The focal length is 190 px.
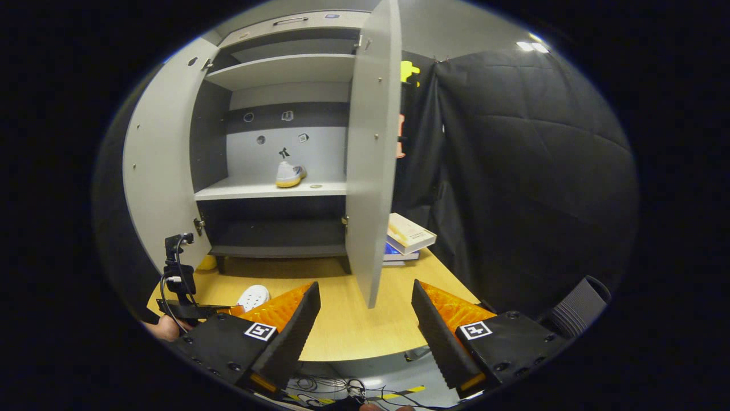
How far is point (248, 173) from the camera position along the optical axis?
618mm

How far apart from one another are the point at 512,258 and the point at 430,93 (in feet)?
3.810

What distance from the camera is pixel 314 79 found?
0.505m

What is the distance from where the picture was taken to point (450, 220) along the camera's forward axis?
3.240 ft

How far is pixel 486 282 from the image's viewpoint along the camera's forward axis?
2.457 feet

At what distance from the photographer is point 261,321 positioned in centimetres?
7.4

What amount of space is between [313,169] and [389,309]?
63.9 centimetres

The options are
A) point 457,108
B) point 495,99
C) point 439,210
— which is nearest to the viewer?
point 495,99

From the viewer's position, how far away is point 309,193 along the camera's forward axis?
43.5 cm

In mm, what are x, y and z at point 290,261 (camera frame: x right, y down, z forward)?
(-271, 211, 581)

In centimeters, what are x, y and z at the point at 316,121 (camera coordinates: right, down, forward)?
(-19.5, -39.6, 62.2)

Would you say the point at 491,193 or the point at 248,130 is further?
the point at 491,193

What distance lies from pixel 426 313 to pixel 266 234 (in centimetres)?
58.4

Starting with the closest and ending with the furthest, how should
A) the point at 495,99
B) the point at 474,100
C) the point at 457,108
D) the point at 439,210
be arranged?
the point at 495,99 < the point at 474,100 < the point at 457,108 < the point at 439,210

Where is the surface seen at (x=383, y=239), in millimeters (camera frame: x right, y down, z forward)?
(24, 46, 240)

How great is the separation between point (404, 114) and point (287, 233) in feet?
2.983

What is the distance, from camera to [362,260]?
0.325 metres

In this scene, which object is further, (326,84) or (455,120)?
(455,120)

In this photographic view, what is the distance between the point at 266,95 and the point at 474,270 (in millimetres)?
1410

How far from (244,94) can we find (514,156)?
3.849ft

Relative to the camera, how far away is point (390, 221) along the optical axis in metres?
0.772

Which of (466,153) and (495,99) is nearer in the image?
(495,99)

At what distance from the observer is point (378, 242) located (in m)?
0.242
